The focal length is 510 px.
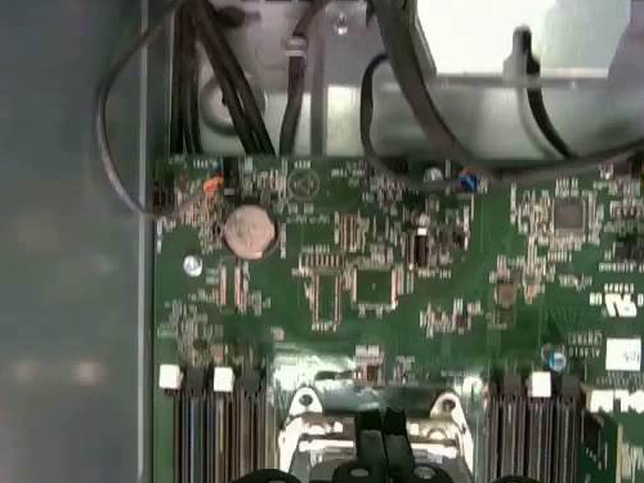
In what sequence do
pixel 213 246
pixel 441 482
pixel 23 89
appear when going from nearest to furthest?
pixel 441 482 → pixel 23 89 → pixel 213 246

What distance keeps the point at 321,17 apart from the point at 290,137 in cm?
5.1

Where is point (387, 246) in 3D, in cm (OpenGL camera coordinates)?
(2.5, -0.2, -20.0)

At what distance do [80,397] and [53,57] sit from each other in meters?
0.102

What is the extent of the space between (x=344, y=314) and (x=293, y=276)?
25 millimetres

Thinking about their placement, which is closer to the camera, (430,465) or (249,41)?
(430,465)

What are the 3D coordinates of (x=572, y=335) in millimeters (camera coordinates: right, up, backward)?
(97, -36, -197)

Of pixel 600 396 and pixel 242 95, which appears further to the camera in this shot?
pixel 242 95

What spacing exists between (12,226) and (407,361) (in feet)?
0.470

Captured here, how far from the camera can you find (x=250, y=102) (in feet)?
0.692

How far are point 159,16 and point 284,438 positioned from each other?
0.167 meters

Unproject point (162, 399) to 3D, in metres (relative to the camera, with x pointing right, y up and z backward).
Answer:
(-0.065, -0.064, -0.208)

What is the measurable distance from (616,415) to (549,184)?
93 mm

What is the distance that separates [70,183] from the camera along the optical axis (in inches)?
5.97

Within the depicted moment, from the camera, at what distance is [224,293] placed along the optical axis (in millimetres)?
205

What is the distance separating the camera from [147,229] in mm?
203

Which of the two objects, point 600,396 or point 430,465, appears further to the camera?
point 600,396

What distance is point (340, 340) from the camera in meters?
0.203

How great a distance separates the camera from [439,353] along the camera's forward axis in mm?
200

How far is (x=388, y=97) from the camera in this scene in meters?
0.212

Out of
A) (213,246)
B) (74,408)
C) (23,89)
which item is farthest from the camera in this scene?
(213,246)

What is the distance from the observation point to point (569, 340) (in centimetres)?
19.7

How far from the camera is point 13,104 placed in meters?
0.125
